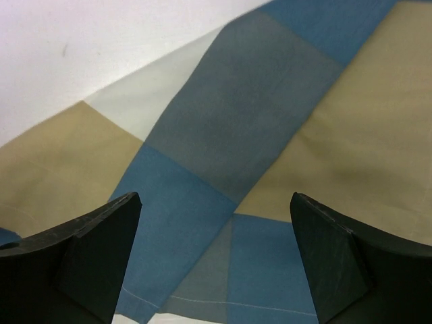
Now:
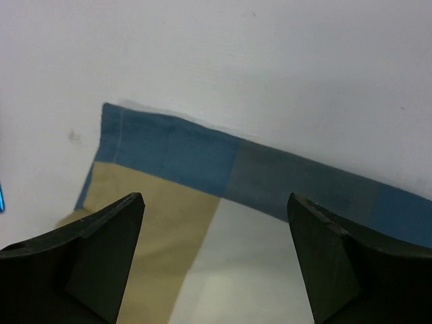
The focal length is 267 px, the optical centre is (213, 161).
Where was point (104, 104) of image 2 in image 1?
out of view
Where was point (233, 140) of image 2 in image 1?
out of view
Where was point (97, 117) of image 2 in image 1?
out of view
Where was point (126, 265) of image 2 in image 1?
on the gripper
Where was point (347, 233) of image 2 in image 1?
on the gripper
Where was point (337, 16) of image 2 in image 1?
out of view
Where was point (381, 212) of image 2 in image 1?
out of view
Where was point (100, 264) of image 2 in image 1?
on the gripper
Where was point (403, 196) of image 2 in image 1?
out of view
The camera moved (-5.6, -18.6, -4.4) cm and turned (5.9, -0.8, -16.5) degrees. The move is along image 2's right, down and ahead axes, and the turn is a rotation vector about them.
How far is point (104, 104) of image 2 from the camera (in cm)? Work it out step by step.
Same point in image 1: out of view, so can't triangulate
Estimated depth ≈ 29.8 cm
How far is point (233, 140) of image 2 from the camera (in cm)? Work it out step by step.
Same point in image 1: out of view, so can't triangulate
Estimated depth ≈ 27.5 cm
